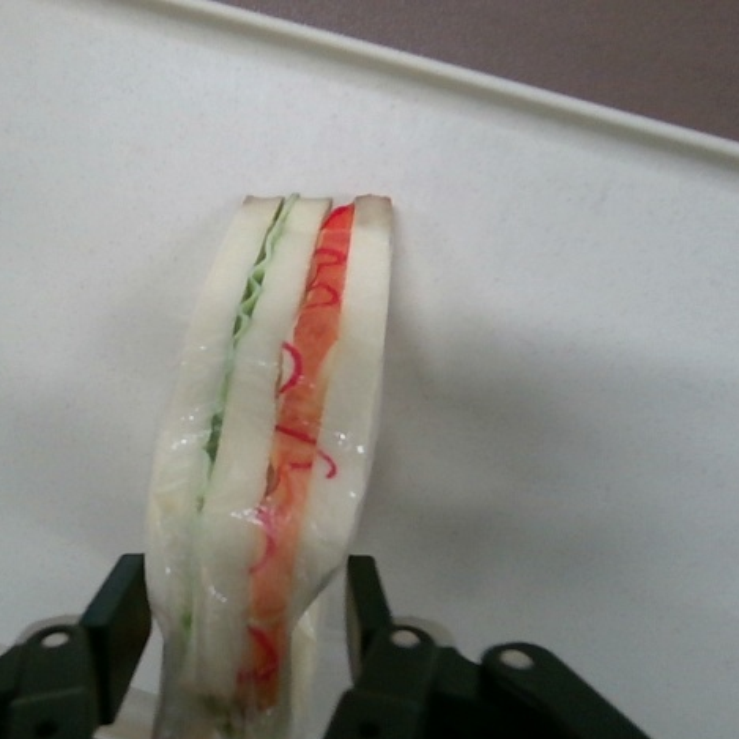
The separation between the fingertips and the sandwich near <276, 456> measures 46 mm.
